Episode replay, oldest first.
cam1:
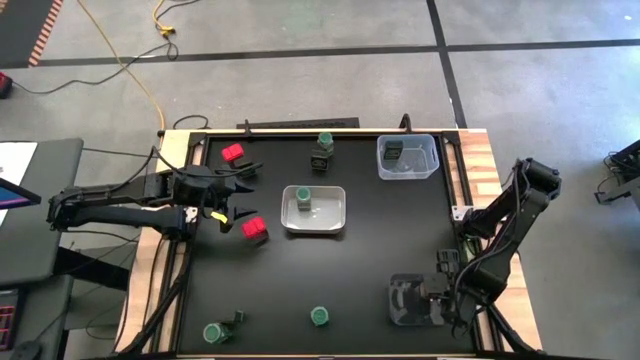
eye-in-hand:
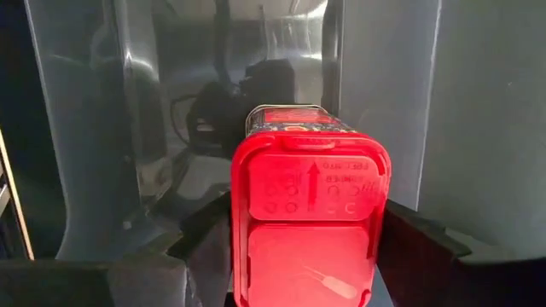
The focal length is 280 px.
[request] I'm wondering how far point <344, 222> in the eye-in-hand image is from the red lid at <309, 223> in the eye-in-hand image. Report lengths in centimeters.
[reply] 1.1 centimeters
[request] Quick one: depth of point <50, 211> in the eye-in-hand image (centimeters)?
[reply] 17.5 centimeters
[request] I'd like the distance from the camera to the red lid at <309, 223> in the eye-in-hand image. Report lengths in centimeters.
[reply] 8.4 centimeters
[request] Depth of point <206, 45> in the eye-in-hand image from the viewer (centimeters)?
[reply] 15.2 centimeters
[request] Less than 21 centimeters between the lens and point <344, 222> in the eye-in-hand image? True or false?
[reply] true
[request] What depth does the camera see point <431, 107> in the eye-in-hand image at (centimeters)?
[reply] 16.4 centimeters
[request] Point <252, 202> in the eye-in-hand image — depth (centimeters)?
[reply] 8.1 centimeters
